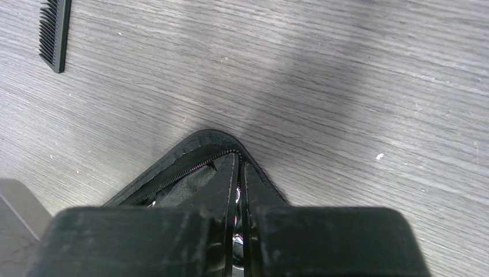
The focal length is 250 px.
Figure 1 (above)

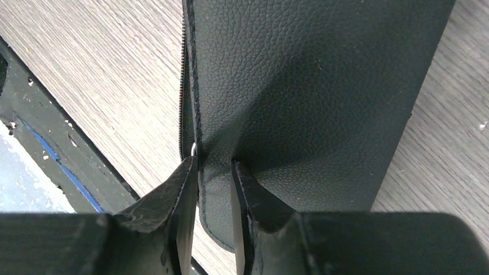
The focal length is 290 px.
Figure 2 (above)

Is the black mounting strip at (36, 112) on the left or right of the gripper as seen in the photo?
Left.
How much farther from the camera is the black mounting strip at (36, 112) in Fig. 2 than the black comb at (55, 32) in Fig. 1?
11.6 centimetres.
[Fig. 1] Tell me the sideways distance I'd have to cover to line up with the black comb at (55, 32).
13.0 centimetres to the left.
